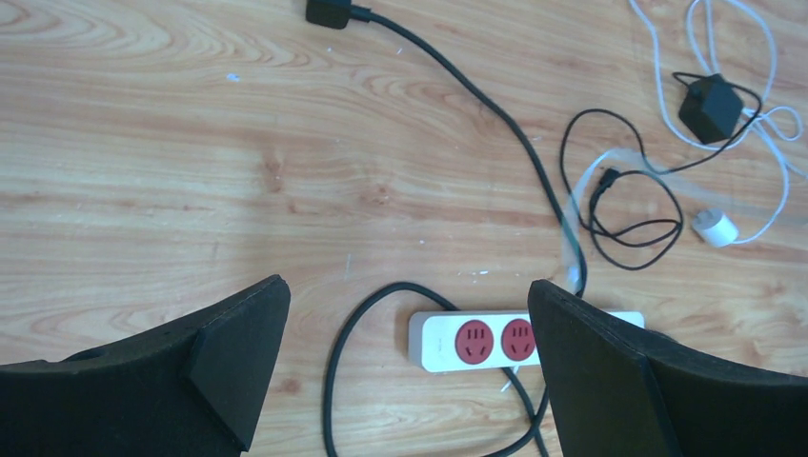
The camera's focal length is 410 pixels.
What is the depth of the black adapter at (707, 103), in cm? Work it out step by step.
True span ≈ 7.9 cm
Opposite edges: (690, 84), (733, 132)
Span in pixels = √((733 − 690)² + (132 − 84)²) = 64 px
Depth = focal length × true span / span in pixels = 410 × 7.9 / 64 = 50.6 cm
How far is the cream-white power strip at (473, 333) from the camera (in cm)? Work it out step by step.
True span ≈ 4.7 cm
Opposite edges: (473, 312), (474, 369)
Span in pixels = √((474 − 473)² + (369 − 312)²) = 57 px
Depth = focal length × true span / span in pixels = 410 × 4.7 / 57 = 33.8 cm
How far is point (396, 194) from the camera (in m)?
0.37
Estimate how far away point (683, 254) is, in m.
0.50
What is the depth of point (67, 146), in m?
0.28
